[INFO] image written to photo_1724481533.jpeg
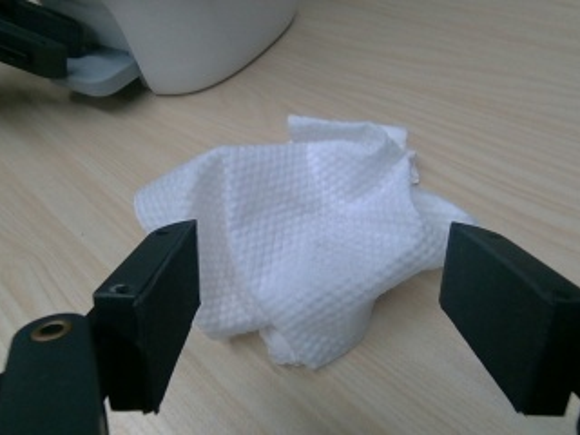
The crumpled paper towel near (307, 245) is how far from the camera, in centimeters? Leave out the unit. 15.8
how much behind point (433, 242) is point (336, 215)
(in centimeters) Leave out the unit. 2.3
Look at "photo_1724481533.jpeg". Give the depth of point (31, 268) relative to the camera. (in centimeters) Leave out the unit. 19.8
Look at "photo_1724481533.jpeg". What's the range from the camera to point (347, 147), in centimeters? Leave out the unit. 16.4
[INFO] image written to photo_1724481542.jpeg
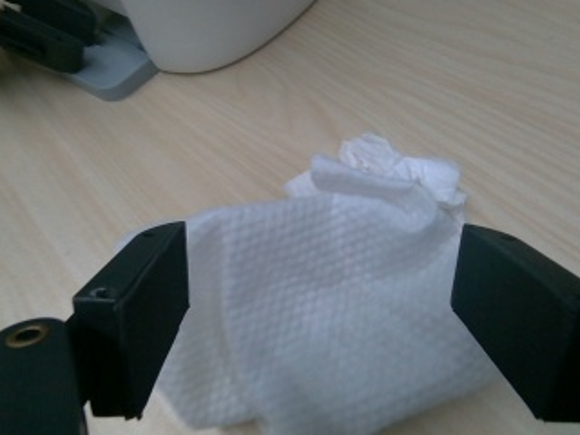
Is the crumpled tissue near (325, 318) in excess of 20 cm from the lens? No
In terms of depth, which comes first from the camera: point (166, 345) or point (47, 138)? point (166, 345)
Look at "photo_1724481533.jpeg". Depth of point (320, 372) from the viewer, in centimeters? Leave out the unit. 15.3
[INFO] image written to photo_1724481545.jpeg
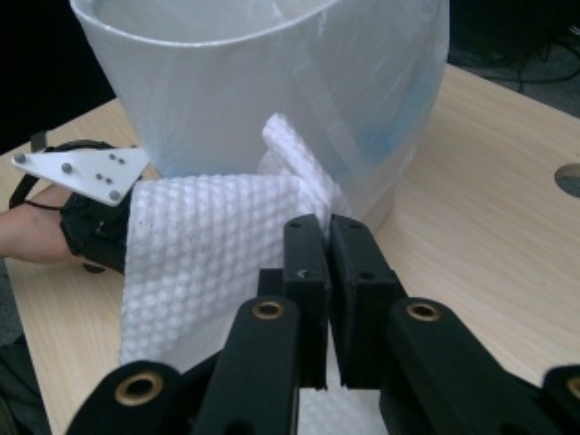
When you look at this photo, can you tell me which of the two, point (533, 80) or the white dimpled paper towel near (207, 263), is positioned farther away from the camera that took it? point (533, 80)
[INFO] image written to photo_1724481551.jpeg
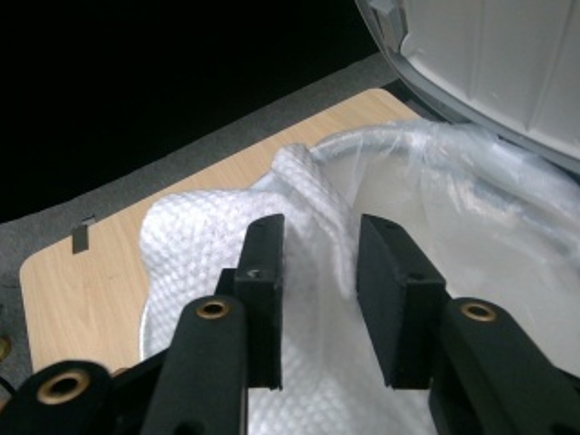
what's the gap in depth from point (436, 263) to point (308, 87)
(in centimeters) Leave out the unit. 123.1
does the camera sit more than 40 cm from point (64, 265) Yes
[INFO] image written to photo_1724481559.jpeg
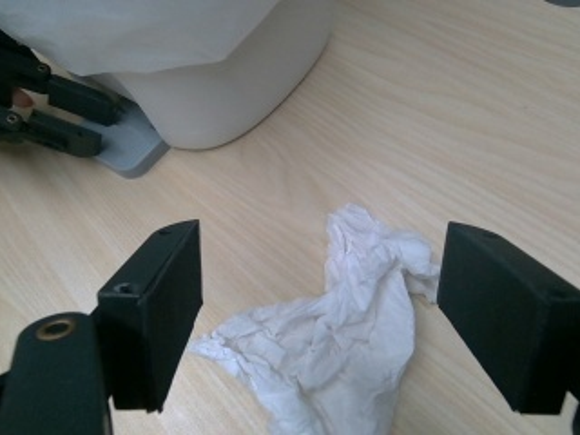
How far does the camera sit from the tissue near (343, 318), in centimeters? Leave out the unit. 19.5
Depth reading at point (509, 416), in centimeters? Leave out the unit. 17.5
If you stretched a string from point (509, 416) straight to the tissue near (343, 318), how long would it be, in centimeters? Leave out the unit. 8.3
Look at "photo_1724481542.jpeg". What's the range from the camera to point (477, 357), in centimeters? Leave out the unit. 11.0
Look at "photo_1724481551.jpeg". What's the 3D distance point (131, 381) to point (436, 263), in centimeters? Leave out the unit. 24.3
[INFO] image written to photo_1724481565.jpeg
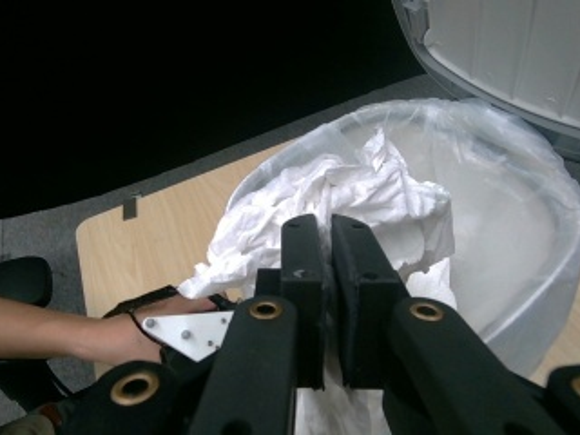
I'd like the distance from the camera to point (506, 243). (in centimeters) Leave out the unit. 29.3
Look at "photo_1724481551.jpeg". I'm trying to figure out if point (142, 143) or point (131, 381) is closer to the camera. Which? point (131, 381)
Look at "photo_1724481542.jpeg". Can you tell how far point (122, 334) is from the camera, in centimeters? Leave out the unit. 6.3
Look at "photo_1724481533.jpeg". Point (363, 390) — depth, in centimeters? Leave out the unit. 14.7
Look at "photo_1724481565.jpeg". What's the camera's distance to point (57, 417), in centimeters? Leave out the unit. 50.4
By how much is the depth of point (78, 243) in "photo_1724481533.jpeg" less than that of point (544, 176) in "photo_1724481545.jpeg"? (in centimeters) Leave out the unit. 19.6
